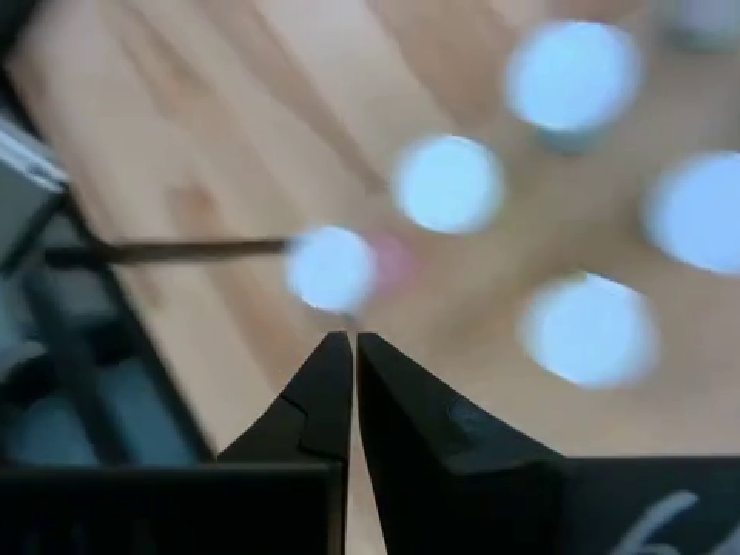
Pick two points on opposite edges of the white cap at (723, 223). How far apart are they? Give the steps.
Actual span ≈ 2.7 cm
Edges: (717, 273), (734, 153)
Span in the image = √((734 - 717)² + (273 - 153)²) = 121 px
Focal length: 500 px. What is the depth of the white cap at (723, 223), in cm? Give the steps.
Distance from the camera = focal length × actual span / span in the image = 500 × 2.7 / 121 = 11.2 cm
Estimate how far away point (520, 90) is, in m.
0.127
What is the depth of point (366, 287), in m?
0.154
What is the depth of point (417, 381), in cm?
8.1
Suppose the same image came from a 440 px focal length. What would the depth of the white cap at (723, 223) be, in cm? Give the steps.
Distance from the camera = focal length × actual span / span in the image = 440 × 2.7 / 121 = 9.8 cm
